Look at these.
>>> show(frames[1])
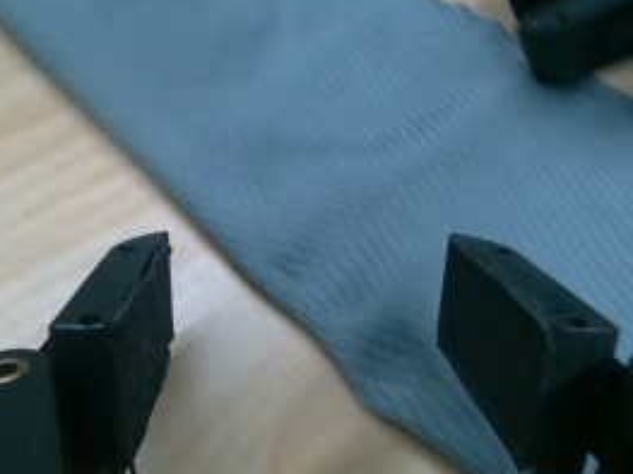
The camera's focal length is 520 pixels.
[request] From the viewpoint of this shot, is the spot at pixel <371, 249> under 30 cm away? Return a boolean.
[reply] true
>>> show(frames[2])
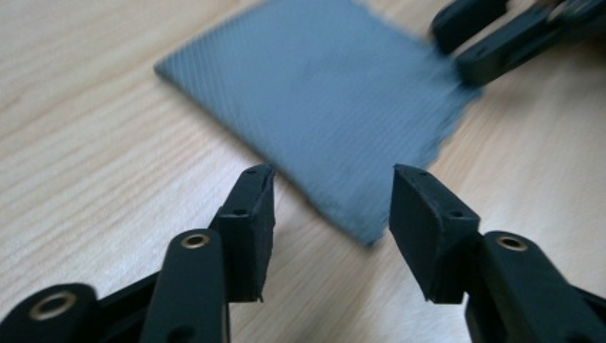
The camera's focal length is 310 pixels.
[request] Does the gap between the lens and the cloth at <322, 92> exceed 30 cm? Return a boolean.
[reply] false
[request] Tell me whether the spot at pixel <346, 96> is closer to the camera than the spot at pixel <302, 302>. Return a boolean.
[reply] false
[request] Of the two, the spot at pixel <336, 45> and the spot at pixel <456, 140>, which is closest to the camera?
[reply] The spot at pixel <456, 140>, it seems.
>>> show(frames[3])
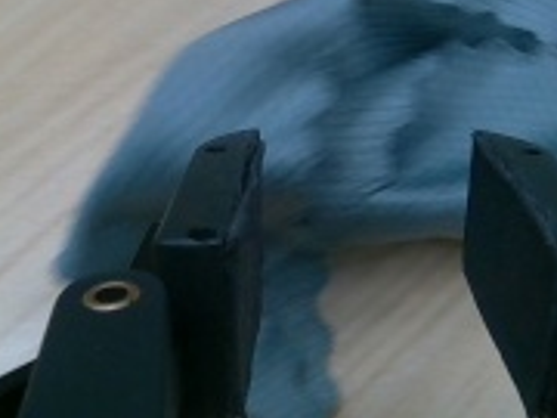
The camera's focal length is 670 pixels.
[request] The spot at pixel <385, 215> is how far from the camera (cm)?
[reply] I'd say 14.0 cm.
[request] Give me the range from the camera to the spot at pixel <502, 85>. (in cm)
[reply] 16.1 cm from the camera.
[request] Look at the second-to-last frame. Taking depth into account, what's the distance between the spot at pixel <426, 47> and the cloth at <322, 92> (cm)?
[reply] I'd say 7.4 cm.
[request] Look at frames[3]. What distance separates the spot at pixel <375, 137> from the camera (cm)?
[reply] Estimated at 14.1 cm.
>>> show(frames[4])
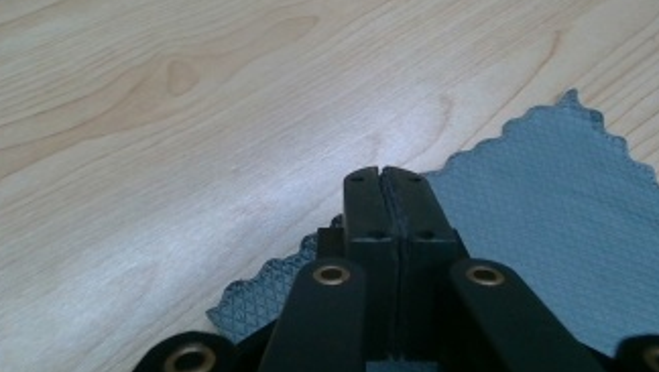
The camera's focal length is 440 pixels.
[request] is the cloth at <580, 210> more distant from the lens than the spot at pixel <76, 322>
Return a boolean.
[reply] true
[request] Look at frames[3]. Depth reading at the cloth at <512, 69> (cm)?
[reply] Roughly 16.3 cm from the viewpoint.
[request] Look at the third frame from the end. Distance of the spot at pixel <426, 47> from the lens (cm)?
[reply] I'd estimate 17.8 cm.
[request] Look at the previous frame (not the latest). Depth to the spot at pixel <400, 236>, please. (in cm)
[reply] 15.4 cm or so.
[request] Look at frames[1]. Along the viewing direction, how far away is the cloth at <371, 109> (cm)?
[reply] About 15.1 cm.
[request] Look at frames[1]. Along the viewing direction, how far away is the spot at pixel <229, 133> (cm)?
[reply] 14.0 cm.
